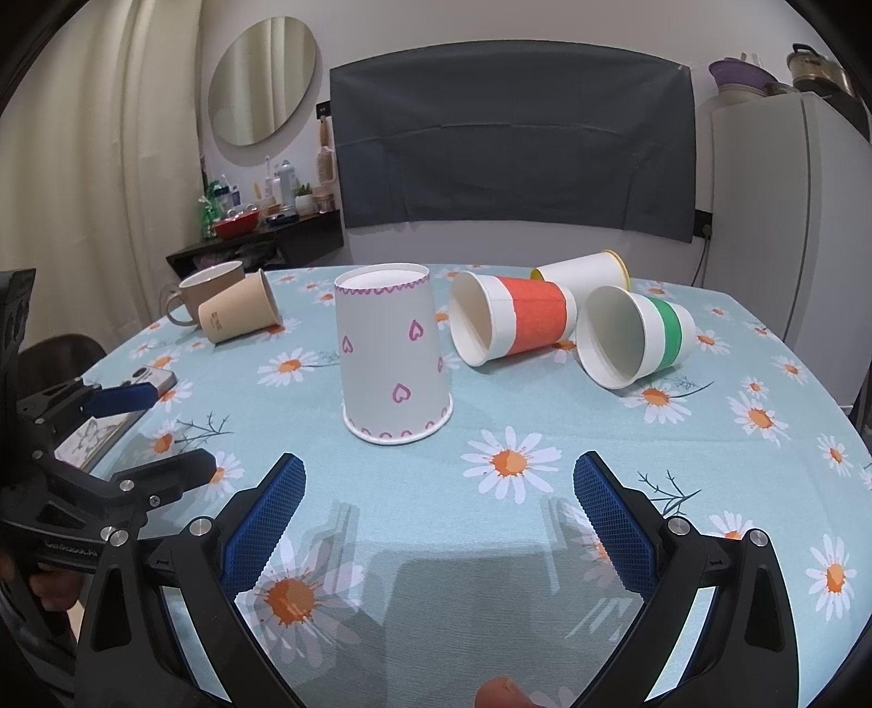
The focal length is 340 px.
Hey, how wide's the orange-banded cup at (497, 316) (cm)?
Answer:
Around 6.0 cm across.
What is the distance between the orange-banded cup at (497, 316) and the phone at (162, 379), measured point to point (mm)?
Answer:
Somewhere around 317 mm.
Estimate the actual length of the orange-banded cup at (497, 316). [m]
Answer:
I'd guess 0.106 m.
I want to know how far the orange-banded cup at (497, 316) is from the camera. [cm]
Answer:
Its depth is about 22.7 cm.
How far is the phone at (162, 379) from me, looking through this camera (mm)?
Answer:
249 mm from the camera.
